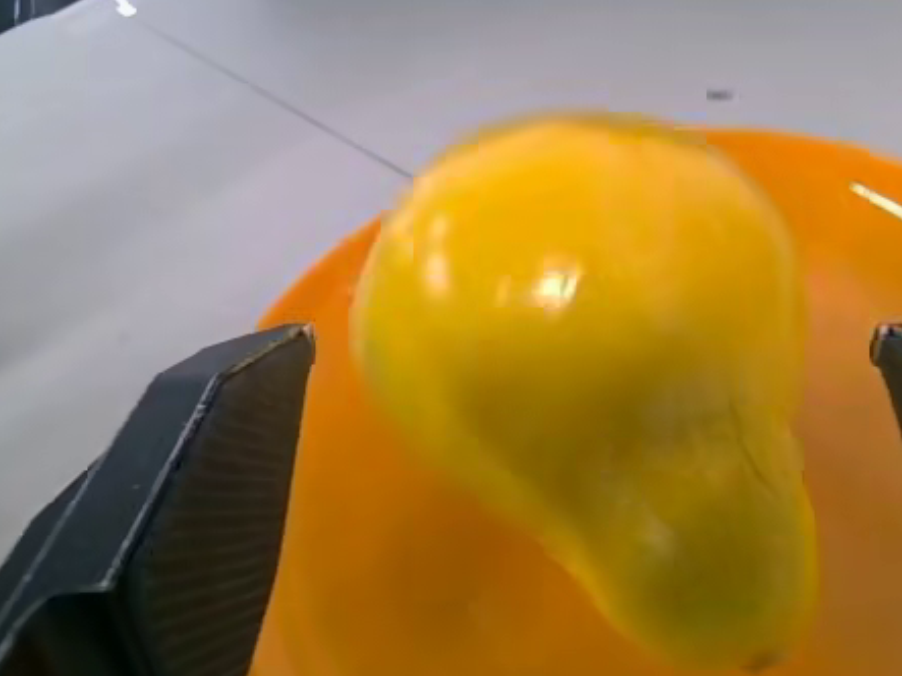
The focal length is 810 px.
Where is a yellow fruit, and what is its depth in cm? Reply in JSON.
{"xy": [589, 371], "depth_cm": 10.6}
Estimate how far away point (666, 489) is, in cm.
10.6
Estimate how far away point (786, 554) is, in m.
0.108
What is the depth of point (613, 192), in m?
0.118
